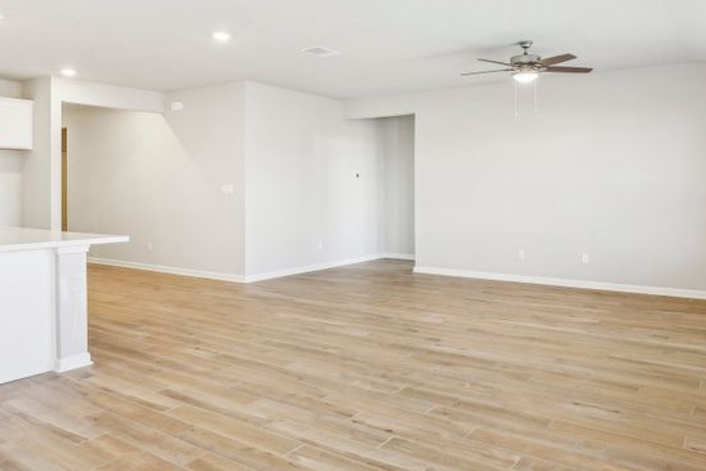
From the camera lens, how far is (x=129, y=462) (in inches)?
108

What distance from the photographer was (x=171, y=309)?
601cm

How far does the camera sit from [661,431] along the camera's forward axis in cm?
294

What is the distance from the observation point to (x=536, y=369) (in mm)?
3933

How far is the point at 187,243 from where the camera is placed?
8.22m

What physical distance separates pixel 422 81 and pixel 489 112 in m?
1.02

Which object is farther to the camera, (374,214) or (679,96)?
(374,214)

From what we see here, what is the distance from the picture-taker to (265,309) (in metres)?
5.96

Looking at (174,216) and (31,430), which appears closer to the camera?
(31,430)

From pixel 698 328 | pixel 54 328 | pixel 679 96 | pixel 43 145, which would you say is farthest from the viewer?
pixel 43 145

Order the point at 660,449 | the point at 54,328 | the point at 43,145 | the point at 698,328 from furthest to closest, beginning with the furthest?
1. the point at 43,145
2. the point at 698,328
3. the point at 54,328
4. the point at 660,449

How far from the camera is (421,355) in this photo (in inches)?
170

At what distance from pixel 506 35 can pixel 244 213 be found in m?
4.08

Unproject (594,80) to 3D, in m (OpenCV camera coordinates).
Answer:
(2.98, -1.91, 6.64)

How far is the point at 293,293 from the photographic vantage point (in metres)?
6.79

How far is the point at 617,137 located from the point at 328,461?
219 inches

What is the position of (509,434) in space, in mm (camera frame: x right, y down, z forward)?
(807, 1009, 2951)

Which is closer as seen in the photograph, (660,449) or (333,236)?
(660,449)

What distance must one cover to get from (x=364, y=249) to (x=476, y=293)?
3.29 meters

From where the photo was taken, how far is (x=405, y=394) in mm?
3534

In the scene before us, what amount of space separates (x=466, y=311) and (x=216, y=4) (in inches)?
145

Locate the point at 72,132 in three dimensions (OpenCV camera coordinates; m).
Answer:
(-4.69, -1.77, 9.61)

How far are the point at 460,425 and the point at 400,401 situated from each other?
1.46 ft
